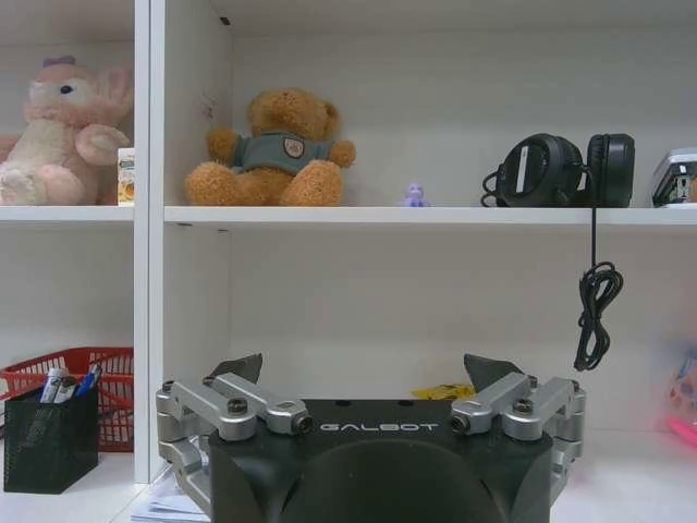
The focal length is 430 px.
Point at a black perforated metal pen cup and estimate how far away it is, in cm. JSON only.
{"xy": [51, 438], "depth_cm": 50.2}
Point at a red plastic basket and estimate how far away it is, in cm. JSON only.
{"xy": [23, 376], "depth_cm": 59.3}
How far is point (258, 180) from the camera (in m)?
0.60
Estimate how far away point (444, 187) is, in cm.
72.6
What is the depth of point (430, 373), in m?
0.74
